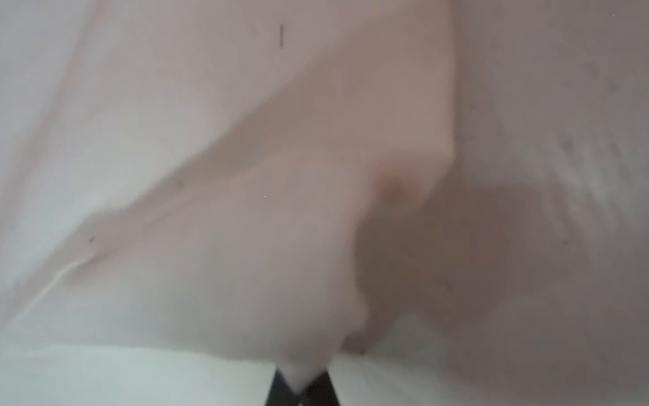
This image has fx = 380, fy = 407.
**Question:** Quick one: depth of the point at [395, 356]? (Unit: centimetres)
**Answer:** 10 centimetres

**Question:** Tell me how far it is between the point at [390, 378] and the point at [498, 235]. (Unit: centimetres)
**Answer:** 5 centimetres

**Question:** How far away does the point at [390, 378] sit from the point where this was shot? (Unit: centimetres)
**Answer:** 10 centimetres

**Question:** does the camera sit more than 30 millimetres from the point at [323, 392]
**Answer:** yep

